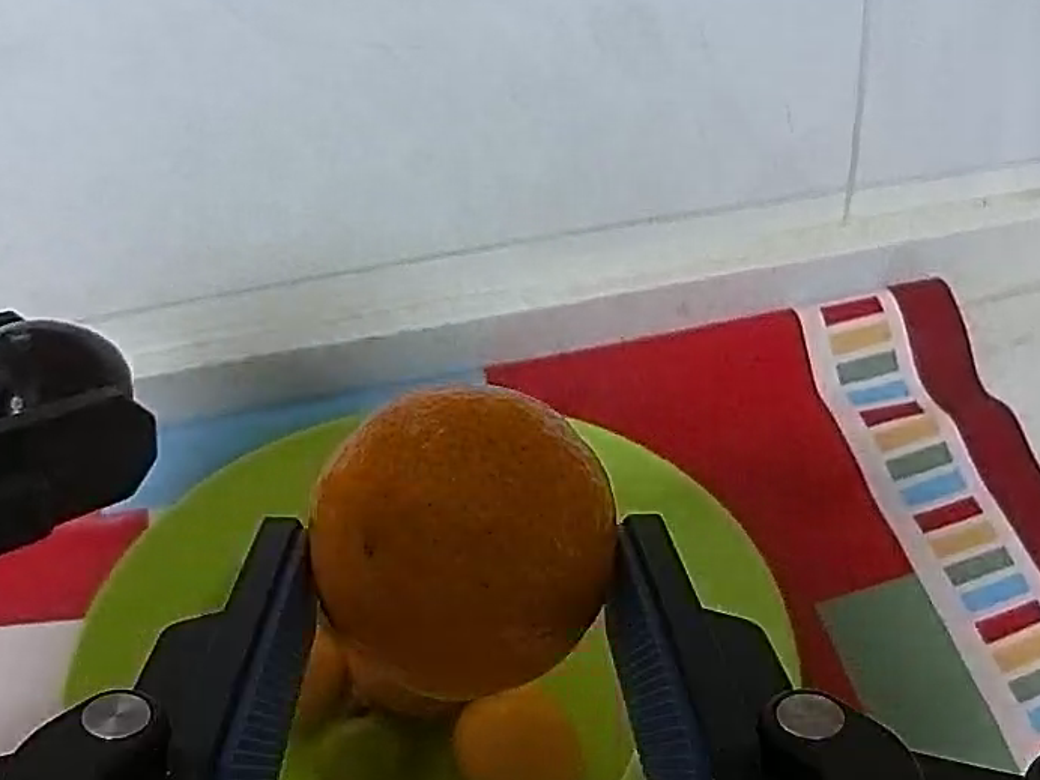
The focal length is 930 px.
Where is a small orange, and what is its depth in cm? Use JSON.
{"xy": [466, 508], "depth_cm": 9.9}
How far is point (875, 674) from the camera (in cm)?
24.7
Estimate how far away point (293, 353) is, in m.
0.34
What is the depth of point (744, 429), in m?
0.33
